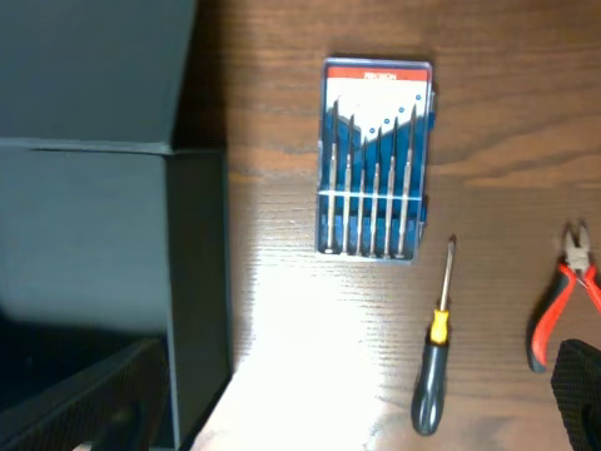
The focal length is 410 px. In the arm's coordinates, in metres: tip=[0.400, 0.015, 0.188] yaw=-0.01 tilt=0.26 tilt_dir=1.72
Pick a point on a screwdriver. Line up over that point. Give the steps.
Screwdriver: at (431, 383)
Going straight down, the gripper lands at: (369, 228)
Gap right in the picture ≈ 0.045 m
Gap up in the picture ≈ -0.113 m
Picture right, in the arm's axes = (cos(yaw), sin(yaw)) = (cos(-0.01), sin(-0.01)) = (1.000, -0.010)
Picture up, in the arm's axes = (-sin(yaw), cos(yaw)) = (0.010, 1.000)
Move = gap right · picture right + gap up · picture up = 0.045 · (1.000, -0.010) + (-0.113) · (0.010, 1.000) = (0.044, -0.113) m
Target = tip + move = (0.400, 0.015) + (0.044, -0.113) = (0.444, -0.098) m
Length of the move = √(0.044² + (-0.113)²) = 0.121 m
Lined up before moving (within 0.02 m)? 0.121 ≥ 0.02, so no
